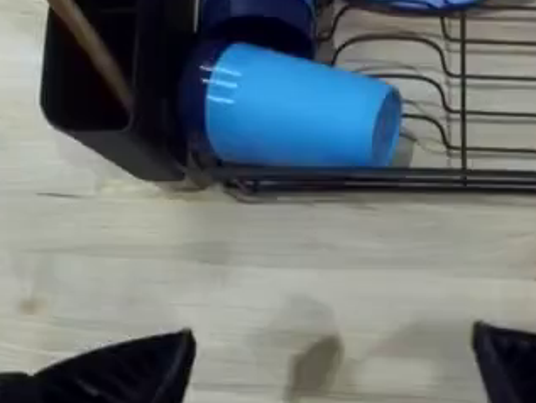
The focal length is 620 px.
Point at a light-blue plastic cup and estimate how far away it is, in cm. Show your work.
Position in the image: (278, 110)
Opposite edges: (182, 99), (401, 115)
Size in the image = √((401 - 182)² + (115 - 99)²) = 220 px
True size ≈ 13.1 cm
Distance = focal length × true size / size in the image = 620 × 13.1 / 220 = 36.9 cm
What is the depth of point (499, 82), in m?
0.458
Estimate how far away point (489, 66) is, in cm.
46.0
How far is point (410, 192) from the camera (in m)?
0.448
